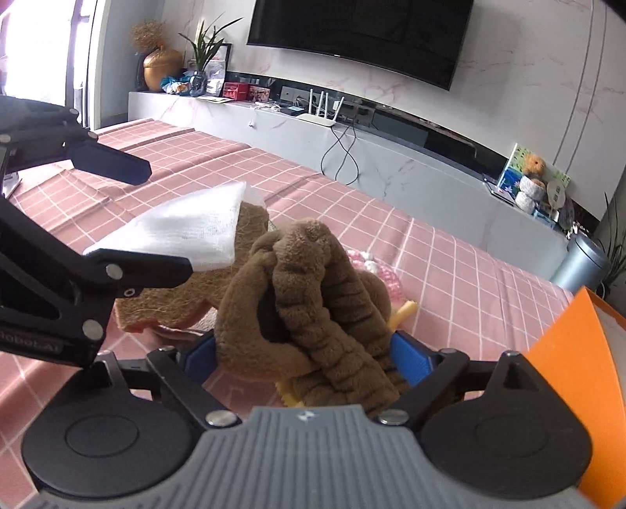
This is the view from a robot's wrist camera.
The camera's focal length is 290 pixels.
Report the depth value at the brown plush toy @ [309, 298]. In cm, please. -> 15 centimeters
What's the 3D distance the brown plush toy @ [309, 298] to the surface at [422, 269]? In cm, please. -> 23 centimeters
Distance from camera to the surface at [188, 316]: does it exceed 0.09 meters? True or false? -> true
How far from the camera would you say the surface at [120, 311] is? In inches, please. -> 6 inches
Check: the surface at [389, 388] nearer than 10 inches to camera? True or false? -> true
